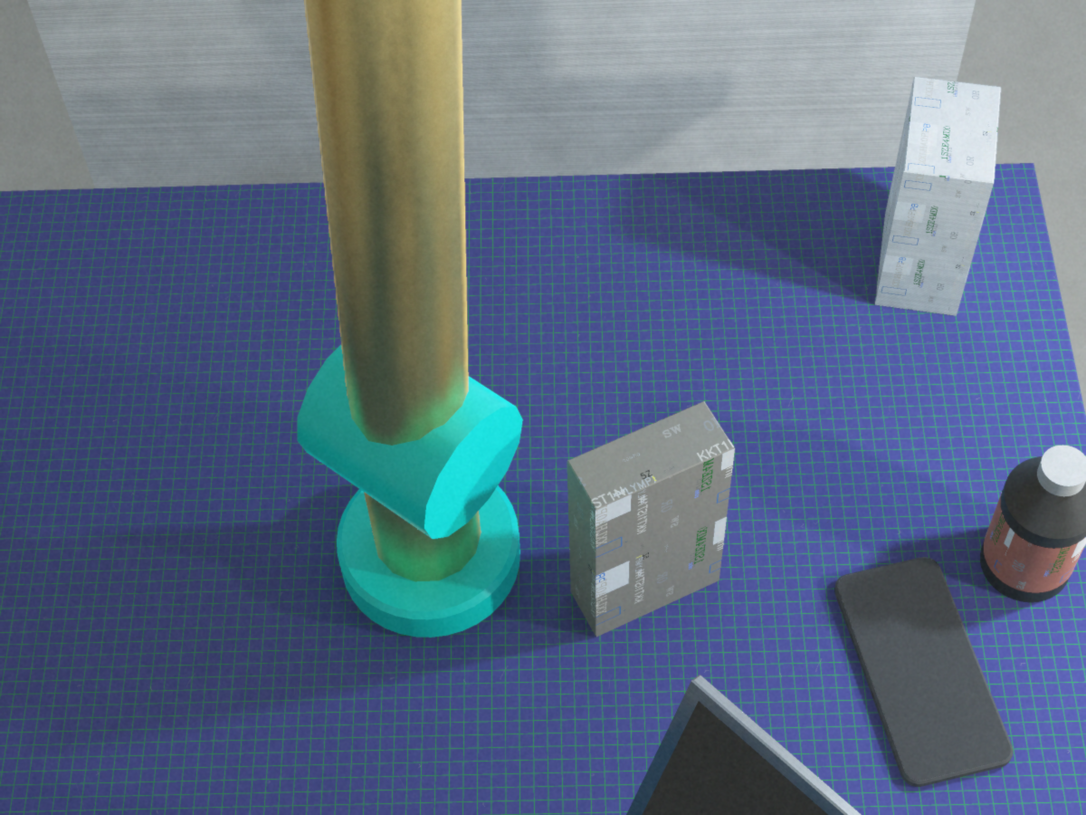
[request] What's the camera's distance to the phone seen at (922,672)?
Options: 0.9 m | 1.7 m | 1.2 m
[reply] 1.2 m
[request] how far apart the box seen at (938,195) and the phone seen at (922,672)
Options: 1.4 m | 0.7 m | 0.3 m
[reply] 0.3 m
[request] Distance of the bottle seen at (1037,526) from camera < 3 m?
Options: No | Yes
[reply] Yes
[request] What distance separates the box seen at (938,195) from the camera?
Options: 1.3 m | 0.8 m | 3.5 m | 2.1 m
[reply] 1.3 m
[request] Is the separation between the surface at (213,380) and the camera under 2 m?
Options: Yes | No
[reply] Yes
